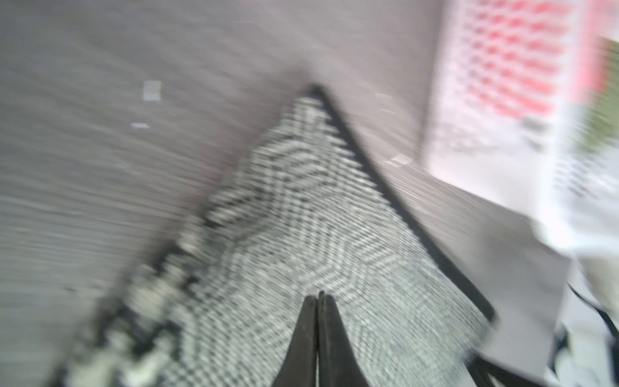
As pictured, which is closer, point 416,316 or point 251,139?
point 251,139

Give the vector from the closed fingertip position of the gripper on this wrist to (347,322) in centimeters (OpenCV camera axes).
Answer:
(3.1, 6.3, 9.9)

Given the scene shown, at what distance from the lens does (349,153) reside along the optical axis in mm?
178

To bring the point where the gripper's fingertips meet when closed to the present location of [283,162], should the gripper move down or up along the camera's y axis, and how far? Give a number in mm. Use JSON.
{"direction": "up", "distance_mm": 67}

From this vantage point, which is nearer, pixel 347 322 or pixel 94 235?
pixel 94 235

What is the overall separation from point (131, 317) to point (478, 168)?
234 mm

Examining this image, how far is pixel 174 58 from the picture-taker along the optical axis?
0.118 meters

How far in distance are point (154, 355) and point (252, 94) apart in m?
0.158

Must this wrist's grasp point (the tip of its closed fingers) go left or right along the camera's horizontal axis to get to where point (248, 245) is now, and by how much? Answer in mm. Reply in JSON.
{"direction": "left", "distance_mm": 44}

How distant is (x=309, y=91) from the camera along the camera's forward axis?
156mm

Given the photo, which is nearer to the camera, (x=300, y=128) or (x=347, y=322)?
(x=300, y=128)

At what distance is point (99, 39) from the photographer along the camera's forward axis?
0.103 m

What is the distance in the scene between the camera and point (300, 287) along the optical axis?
0.170 m

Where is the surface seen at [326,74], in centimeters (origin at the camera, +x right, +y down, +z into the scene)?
(1.0, -7.9, 16.1)

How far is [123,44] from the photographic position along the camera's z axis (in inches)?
4.23

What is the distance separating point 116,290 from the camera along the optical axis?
4.55 inches

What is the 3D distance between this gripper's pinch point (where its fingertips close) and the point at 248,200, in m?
0.078

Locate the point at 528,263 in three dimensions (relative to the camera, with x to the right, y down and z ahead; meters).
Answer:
(0.408, 0.135, 0.408)

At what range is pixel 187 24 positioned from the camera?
119mm

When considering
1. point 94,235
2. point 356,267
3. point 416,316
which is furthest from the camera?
point 416,316

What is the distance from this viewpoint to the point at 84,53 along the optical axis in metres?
0.101

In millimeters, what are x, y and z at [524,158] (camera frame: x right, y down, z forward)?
(120, -15, 123)

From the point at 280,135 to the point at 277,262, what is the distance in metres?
0.086

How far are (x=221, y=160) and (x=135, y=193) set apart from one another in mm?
47

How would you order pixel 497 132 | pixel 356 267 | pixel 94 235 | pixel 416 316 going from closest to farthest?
pixel 94 235
pixel 497 132
pixel 356 267
pixel 416 316

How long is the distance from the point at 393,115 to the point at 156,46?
0.177 meters

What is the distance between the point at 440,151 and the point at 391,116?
0.051 meters
